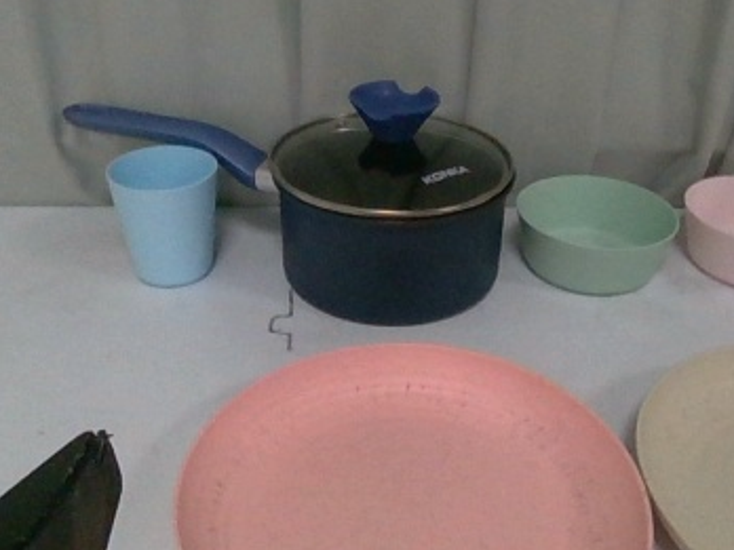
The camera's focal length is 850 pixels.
(1) Estimate the distance from the camera to pixel (x=711, y=32). [cm]
Solution: 62.1
(2) Estimate the distance from the camera to pixel (x=374, y=399). [cm]
Solution: 50.2
(3) Estimate the distance from the camera to pixel (x=167, y=100). [cm]
Solution: 64.2
